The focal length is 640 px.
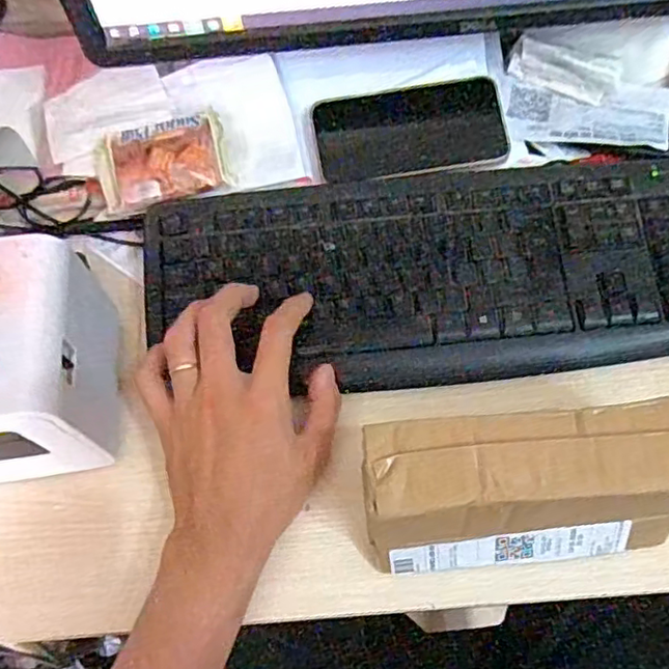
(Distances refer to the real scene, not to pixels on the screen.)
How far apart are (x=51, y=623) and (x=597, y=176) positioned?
1.602 feet

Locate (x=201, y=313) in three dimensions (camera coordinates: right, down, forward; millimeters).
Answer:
(-80, -11, 404)

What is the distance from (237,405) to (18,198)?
0.279 meters

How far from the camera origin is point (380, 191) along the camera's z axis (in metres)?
0.492

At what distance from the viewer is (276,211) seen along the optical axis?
491 mm

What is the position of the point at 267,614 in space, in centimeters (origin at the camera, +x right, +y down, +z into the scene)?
(-4.1, 17.3, 38.4)

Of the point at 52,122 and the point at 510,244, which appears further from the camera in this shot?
the point at 52,122

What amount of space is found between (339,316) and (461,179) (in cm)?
14.1

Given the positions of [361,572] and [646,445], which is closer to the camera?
[646,445]

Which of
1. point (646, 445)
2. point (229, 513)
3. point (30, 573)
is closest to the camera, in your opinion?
point (646, 445)

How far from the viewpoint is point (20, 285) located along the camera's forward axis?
0.384 m

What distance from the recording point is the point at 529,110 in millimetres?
527

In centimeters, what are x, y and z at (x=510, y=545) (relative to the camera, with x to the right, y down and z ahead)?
(10.9, 13.0, 37.7)

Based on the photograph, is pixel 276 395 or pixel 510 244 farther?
pixel 510 244

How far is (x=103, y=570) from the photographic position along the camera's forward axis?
416mm

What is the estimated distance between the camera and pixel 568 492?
0.323m

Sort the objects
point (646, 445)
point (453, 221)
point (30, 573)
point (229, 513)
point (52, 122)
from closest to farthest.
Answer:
1. point (646, 445)
2. point (229, 513)
3. point (30, 573)
4. point (453, 221)
5. point (52, 122)

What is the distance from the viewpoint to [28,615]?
0.406m

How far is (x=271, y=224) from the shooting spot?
48.5 cm

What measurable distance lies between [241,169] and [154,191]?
65mm

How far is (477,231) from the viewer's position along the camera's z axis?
469mm

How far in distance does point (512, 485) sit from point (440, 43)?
367 mm
